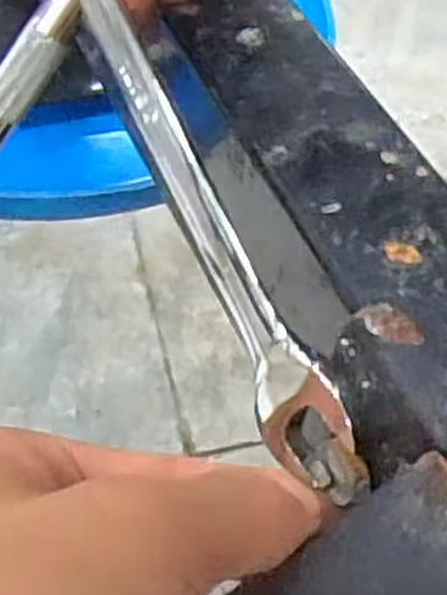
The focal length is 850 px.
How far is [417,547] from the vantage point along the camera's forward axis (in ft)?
0.484

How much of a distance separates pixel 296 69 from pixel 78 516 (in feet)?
0.454

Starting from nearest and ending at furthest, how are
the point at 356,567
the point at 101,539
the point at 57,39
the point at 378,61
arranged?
the point at 101,539 < the point at 356,567 < the point at 57,39 < the point at 378,61

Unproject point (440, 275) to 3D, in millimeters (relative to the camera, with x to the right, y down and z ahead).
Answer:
(45, -5, 180)

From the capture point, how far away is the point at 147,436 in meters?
0.641

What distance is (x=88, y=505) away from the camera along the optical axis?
0.123m

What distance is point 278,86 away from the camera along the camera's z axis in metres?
0.212

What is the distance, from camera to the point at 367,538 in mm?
152

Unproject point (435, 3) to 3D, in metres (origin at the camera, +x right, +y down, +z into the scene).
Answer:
(0.238, -0.332, 0.963)

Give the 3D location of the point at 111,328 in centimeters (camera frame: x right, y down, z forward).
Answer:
(-9.4, 2.5, 70.0)

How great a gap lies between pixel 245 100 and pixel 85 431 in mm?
469

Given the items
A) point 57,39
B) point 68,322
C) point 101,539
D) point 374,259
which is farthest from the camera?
point 68,322

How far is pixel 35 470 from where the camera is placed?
0.146m

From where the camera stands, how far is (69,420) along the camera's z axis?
643 mm

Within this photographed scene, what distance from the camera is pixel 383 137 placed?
204 millimetres

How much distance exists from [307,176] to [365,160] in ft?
0.050

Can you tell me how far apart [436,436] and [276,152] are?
7.7 centimetres

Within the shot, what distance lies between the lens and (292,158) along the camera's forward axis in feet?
0.644

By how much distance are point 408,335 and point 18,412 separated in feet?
1.728

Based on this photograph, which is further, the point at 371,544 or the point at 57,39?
the point at 57,39

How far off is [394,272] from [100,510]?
0.278 ft

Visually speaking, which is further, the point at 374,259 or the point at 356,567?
the point at 374,259
